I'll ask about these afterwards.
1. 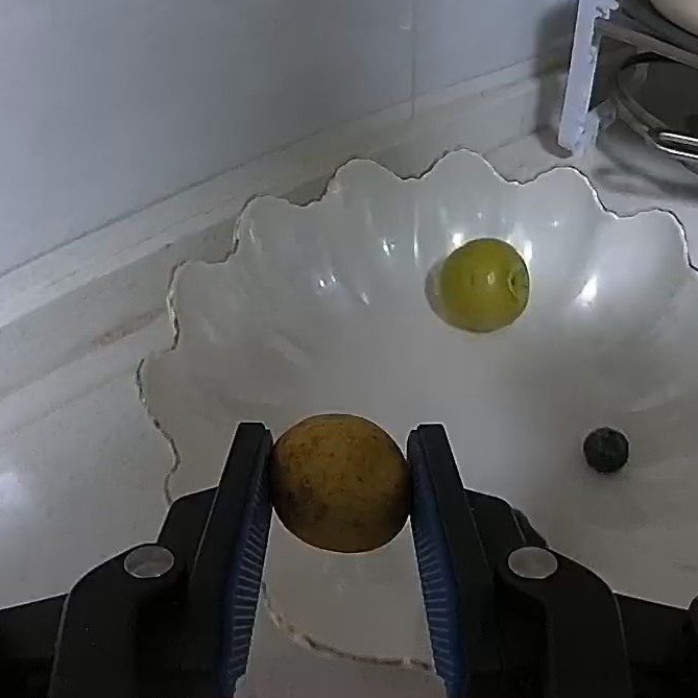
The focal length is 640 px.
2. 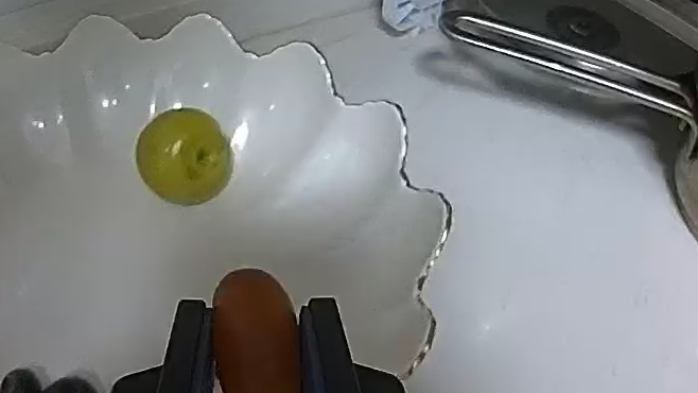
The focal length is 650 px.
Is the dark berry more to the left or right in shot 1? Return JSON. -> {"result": "right"}
